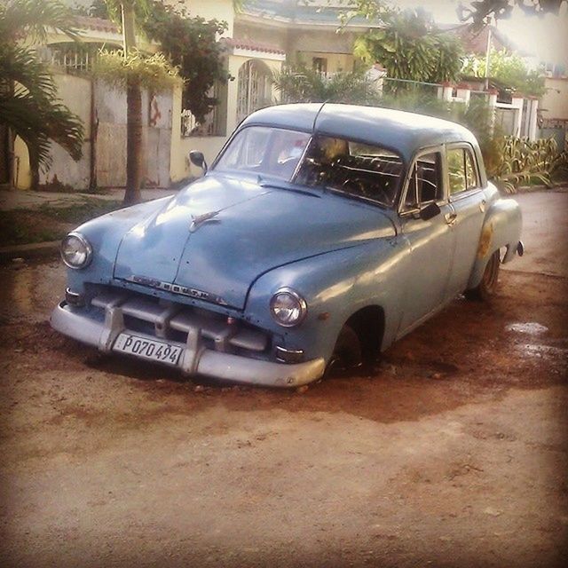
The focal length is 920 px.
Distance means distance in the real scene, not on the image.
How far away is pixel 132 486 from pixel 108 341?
1.38 metres

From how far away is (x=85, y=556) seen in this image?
10.1ft

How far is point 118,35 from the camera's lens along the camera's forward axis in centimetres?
1188

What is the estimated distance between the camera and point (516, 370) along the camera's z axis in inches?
223

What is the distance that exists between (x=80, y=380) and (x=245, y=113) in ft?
37.8

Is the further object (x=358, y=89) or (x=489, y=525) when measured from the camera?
(x=358, y=89)

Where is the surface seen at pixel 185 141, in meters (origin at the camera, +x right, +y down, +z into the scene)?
(-1.49, -2.14, 13.86)

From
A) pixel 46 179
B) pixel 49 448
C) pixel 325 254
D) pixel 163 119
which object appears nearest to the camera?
pixel 49 448

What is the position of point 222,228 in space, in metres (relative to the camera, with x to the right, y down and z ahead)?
(-0.33, -0.30, 4.95)

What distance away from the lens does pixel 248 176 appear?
577 cm

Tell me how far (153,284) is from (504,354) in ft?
8.27

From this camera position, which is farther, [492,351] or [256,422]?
[492,351]

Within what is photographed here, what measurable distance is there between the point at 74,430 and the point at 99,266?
3.78 ft

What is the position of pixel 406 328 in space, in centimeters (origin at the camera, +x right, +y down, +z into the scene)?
(75, 27, 563)

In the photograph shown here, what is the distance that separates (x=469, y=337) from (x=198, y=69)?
9.00 m

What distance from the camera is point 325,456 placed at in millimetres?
4059

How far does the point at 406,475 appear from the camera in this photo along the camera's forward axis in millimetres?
3926

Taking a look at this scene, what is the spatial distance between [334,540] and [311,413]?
129 centimetres

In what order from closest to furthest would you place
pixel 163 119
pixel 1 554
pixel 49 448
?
pixel 1 554, pixel 49 448, pixel 163 119

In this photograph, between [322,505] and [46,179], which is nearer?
[322,505]

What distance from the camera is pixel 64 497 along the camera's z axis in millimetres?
3502

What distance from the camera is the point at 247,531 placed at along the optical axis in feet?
10.9

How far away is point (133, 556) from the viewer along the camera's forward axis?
3.09 metres
